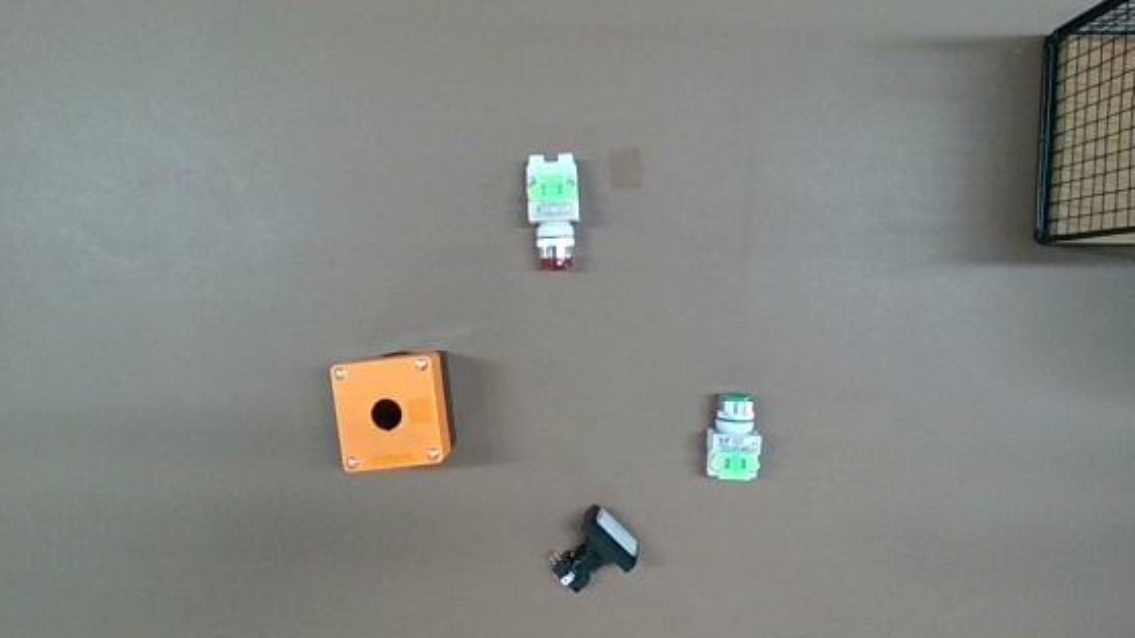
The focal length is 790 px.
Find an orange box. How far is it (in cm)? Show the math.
Pixel: (392, 398)
Endpoints: (337, 419), (449, 405)
Size in the image = sqrt((449 - 337)**2 + (419 - 405)**2) = 113 px
Real size ~ 7.8 cm
Depth = focal length * real size / size in the image = 790 * 7.8 / 113 = 54.5 cm
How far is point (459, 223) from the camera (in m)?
0.603
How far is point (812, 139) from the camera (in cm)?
59.9
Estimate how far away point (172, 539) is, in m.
0.623
